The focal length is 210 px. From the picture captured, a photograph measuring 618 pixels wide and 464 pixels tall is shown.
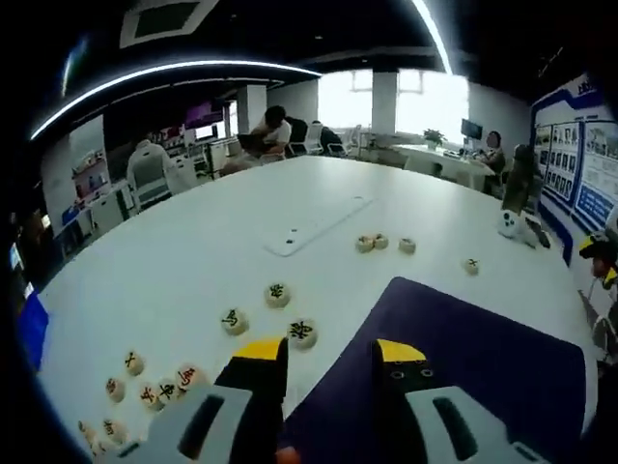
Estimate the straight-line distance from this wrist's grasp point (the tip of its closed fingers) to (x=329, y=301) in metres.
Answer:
0.087

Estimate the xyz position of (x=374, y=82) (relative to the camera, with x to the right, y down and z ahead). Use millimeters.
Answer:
(1174, -3873, 3478)

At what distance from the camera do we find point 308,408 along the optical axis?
0.116 m

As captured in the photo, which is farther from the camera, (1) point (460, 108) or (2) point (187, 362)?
(1) point (460, 108)

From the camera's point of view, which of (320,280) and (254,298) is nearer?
(254,298)

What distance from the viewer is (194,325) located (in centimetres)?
17.3

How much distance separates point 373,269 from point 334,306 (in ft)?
0.257

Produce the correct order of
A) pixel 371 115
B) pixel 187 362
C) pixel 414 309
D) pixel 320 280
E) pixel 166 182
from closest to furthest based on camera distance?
pixel 187 362
pixel 414 309
pixel 320 280
pixel 166 182
pixel 371 115

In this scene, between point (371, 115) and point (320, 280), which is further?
point (371, 115)

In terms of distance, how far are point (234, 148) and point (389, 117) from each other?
4.051 meters

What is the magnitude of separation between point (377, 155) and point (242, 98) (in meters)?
4.434

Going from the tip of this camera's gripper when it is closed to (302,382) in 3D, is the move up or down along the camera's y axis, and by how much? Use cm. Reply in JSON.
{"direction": "down", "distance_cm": 5.5}

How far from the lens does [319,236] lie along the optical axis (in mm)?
321

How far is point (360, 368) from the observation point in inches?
5.69

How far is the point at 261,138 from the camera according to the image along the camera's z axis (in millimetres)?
1779

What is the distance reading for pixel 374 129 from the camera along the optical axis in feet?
13.543

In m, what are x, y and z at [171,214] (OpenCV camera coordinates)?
(-0.409, -0.093, 0.429)

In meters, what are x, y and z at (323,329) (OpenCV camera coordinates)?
(0.000, 0.075, 0.181)

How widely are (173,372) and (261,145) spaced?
210.2 cm

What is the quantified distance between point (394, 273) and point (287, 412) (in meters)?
0.198

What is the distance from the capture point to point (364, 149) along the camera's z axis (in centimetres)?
428.9

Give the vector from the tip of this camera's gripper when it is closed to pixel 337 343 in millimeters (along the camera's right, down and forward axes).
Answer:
(15, 34, 43)

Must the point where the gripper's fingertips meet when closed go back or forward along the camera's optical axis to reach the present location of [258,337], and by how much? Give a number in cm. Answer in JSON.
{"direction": "forward", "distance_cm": 4.5}

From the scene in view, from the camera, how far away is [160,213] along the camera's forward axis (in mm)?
444

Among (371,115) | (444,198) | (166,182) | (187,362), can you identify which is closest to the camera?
(187,362)

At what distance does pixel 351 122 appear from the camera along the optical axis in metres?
4.312

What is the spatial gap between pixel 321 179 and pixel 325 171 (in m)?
0.108
